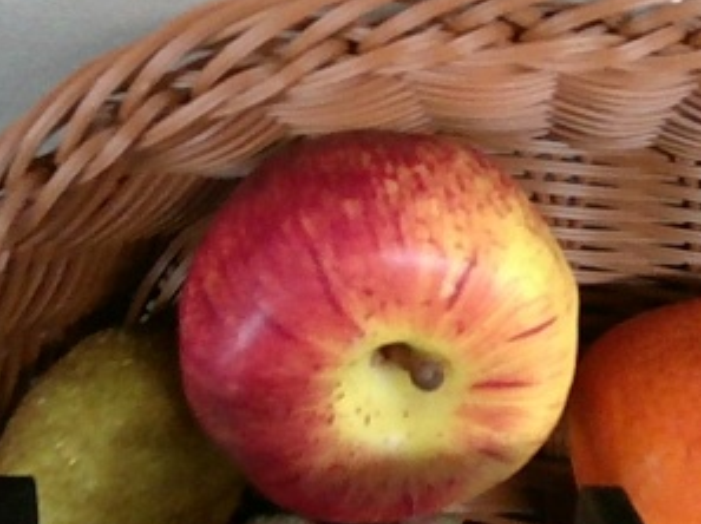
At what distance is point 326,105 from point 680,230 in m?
0.096

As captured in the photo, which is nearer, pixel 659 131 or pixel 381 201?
pixel 381 201

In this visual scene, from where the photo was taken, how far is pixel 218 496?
0.189 m

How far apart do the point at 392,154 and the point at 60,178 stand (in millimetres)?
56

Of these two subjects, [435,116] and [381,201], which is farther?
[435,116]

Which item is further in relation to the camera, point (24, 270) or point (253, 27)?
point (24, 270)

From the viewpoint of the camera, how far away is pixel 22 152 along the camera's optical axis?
6.00 inches

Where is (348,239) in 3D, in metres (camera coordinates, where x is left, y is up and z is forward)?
(0.000, 0.004, 0.145)

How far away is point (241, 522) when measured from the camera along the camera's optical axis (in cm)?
20.4

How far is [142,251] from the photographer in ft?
0.667

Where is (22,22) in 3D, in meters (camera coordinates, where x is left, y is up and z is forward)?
(0.077, 0.056, 0.211)

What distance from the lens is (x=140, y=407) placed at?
0.584 ft

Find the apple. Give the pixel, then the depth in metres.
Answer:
(378,326), 0.147 metres

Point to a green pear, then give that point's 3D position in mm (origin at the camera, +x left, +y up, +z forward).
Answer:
(112, 489), at (45, -42, 175)

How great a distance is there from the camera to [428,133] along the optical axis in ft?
0.580

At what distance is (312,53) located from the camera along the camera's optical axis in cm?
14.5

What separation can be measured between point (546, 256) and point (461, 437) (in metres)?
0.034

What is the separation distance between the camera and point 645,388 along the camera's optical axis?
178 mm
